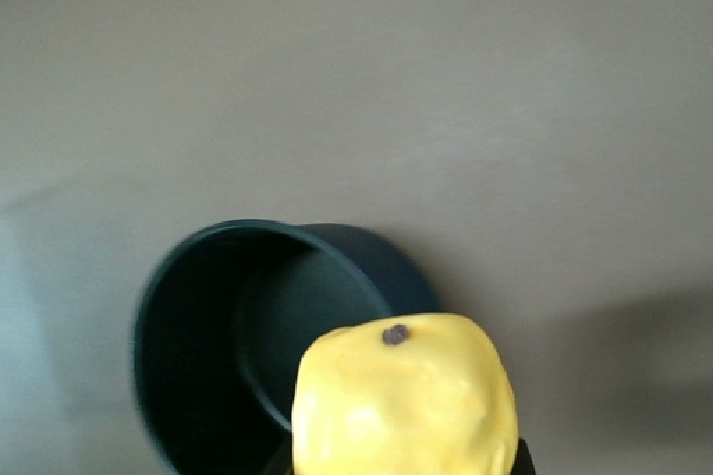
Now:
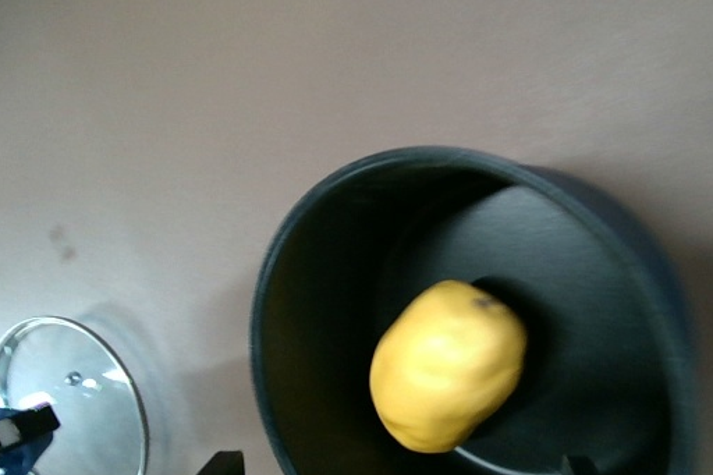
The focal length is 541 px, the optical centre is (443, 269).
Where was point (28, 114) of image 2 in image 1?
out of view
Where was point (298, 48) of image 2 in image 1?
[188, 107]
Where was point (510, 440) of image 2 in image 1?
hidden
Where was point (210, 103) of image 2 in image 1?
[105, 136]
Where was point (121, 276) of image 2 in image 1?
out of view
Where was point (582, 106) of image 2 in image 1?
[393, 191]
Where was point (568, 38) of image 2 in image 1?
[387, 143]
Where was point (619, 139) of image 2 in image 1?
[415, 218]
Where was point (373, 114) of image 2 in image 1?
[244, 171]
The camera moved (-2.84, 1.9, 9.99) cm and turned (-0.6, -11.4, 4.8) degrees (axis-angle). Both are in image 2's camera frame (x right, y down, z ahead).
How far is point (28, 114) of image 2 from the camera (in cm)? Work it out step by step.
Match in image 1: out of view, so can't triangulate
Depth by eye ≈ 43.8 cm
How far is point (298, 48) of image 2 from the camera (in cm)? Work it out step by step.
Match in image 1: (188, 107)
Lens distortion: small
Corrected for the turn = (188, 107) rotated by (0.6, 11.4, -4.8) degrees = (297, 129)
Shift in y = 129 − 48 = 81 px
Pixels from centre = 129 − 269 = -140 px
Depth = (focal length × move down − pixels from centre × move ahead) ÷ shift = (541 × 1.9 − (-140) × 9.99) ÷ 81 = (1027.9 − (-1398.6)) ÷ 81 = 2426.5 ÷ 81 = 30.0 cm
